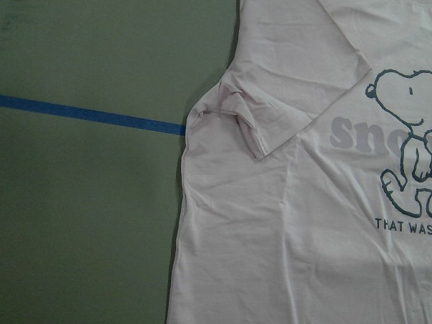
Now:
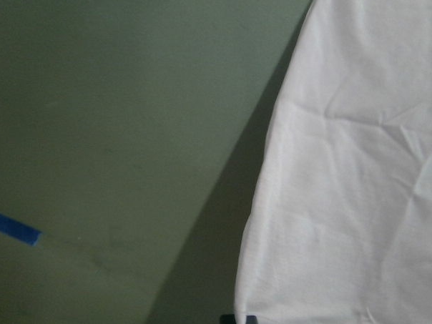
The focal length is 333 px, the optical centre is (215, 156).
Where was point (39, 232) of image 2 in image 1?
out of view
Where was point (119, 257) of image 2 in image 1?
out of view
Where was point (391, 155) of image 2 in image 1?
out of view
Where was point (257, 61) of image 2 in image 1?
out of view
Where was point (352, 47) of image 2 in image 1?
out of view
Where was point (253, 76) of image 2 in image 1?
out of view
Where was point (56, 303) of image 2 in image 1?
out of view
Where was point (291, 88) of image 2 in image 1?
out of view
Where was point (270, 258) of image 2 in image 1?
out of view
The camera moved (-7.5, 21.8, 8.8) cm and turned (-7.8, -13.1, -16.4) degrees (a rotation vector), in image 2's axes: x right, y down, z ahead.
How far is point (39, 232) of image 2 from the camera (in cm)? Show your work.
In image 1: out of view, so can't triangulate
Depth by eye ≈ 20.2 cm
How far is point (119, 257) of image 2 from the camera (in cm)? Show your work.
In image 1: out of view, so can't triangulate
Depth by eye ≈ 20.3 cm
